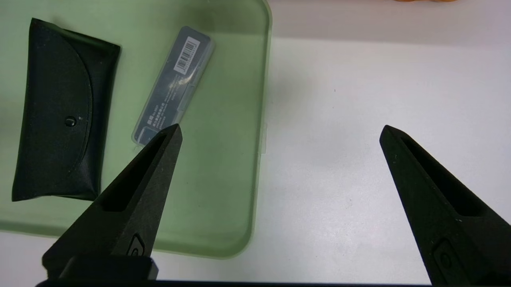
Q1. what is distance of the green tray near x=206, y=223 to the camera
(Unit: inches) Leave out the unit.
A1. 10.7

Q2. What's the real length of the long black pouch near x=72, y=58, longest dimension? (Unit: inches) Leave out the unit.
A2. 6.3

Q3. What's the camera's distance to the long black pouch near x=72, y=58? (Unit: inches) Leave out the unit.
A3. 9.4

